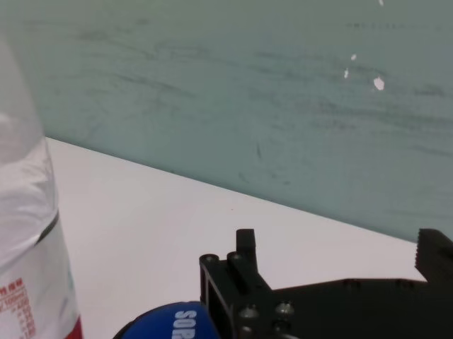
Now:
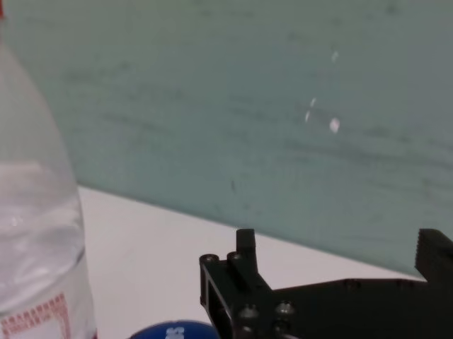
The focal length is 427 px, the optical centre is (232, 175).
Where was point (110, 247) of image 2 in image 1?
[124, 218]
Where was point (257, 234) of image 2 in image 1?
[283, 209]
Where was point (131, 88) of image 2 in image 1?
[149, 46]
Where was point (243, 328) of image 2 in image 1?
on the gripper
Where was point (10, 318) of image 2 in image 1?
out of view
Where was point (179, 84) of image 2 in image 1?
[201, 40]
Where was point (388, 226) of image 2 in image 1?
[436, 204]
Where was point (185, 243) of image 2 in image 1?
[204, 216]
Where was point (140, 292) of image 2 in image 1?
[152, 268]
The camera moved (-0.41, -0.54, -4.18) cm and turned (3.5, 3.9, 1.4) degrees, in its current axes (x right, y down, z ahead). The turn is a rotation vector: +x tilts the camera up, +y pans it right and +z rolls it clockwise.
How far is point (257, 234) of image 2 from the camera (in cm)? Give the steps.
Match in image 1: (283, 209)
Lens distortion: small
Corrected for the turn = (283, 209) rotated by (-3.5, -3.9, -1.4) degrees = (255, 234)
Disparity in x = 255 - 257 = -2 px, too small to triangulate
Depth ≈ 45.3 cm
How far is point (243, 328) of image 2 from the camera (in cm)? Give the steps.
Match in image 1: it moves with the camera, so can't triangulate
Depth ≈ 10.1 cm
